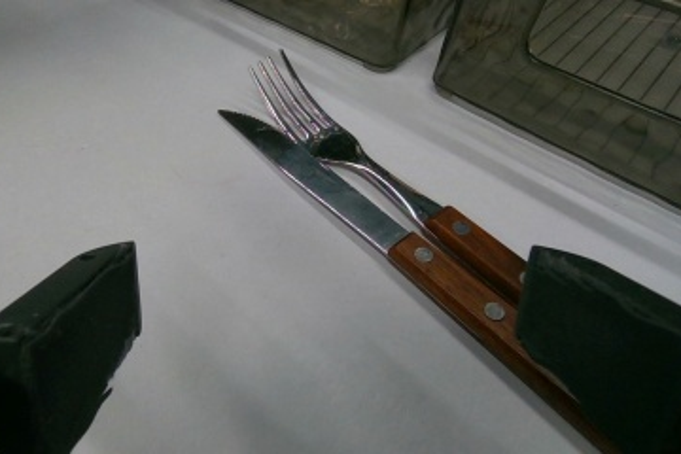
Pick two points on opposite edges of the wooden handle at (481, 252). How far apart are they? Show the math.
Physical size ≈ 1.3 cm
Endpoints: (470, 265), (494, 238)
Apparent size = √((494 - 470)² + (265 - 238)²) = 36 px
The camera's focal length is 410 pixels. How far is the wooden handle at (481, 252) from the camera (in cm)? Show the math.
Depth = focal length · physical size / apparent size = 410 · 1.3 / 36 = 14.8 cm
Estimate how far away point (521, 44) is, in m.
0.160
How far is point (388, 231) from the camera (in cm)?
14.7
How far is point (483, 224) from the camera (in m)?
0.156
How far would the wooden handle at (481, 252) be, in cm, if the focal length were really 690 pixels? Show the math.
Depth = focal length · physical size / apparent size = 690 · 1.3 / 36 = 24.9 cm
